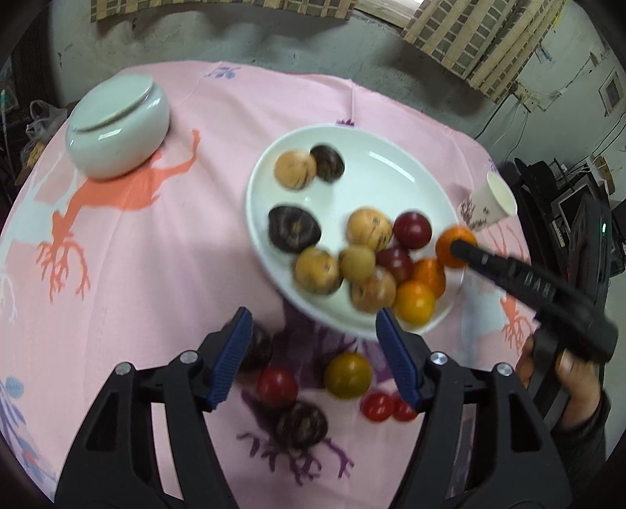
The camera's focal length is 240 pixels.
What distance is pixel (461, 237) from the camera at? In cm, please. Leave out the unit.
19.6
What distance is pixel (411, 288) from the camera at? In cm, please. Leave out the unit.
19.1
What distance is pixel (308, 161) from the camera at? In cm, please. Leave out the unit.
22.8
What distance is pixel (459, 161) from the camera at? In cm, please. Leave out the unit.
37.8
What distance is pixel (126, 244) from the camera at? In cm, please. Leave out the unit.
17.6
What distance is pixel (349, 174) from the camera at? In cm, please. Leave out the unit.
28.2
